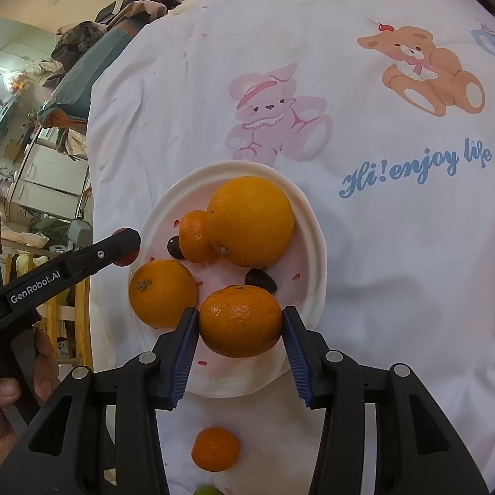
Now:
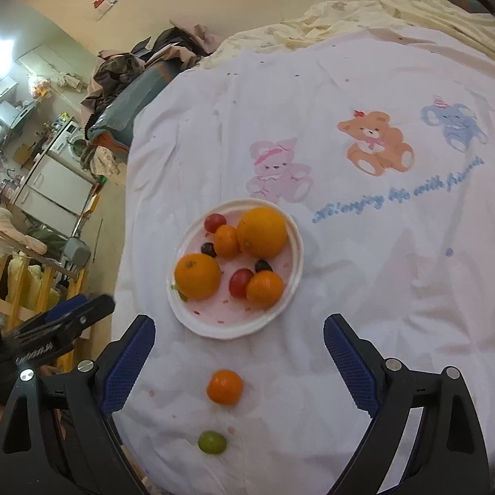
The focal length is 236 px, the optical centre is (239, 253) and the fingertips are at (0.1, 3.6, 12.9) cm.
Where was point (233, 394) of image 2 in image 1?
[228, 462]
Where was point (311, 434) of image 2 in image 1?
out of view
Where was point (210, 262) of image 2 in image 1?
[176, 272]
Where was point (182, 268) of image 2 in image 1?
[134, 291]
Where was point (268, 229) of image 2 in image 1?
[255, 217]
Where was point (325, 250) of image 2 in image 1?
[366, 250]
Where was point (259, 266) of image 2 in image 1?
[249, 280]
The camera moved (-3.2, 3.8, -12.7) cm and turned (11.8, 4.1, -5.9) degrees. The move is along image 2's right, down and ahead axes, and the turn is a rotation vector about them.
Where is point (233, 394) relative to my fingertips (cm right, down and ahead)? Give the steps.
Match in image 1: (228, 462)
Lens distortion: too large to triangulate
Depth: about 22.3 cm
Right of the camera: about -0.6 cm
Down from the camera: about 15.4 cm
From the fingertips = (right, down, depth) - fingertips = (-0.6, 15.4, 22.3) - (0.1, 3.6, 12.9) = (-0.7, 11.8, 9.4) cm
Between the fingers? no
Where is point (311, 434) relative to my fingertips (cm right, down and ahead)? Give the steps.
Match in image 1: out of view, so can't triangulate
Depth: about 16.6 cm
Right of the camera: about 6.8 cm
Down from the camera: about 17.2 cm
From the fingertips = (right, down, depth) - fingertips = (6.8, 17.2, 16.6) - (0.1, 3.6, 12.9) = (6.7, 13.6, 3.7) cm
Between the fingers? no
